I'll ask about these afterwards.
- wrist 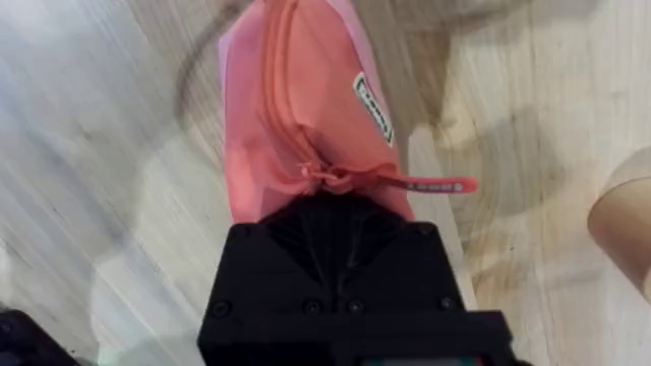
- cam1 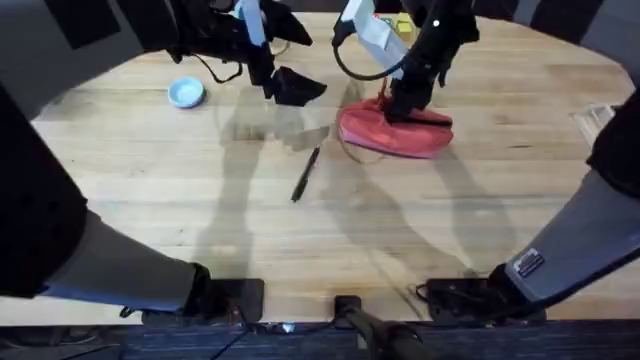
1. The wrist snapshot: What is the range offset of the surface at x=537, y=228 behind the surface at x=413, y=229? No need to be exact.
10cm.
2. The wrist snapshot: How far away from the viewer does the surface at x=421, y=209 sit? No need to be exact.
25cm.
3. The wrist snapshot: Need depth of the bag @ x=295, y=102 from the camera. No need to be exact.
17cm.
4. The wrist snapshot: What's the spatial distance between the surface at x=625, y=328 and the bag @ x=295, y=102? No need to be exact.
32cm.
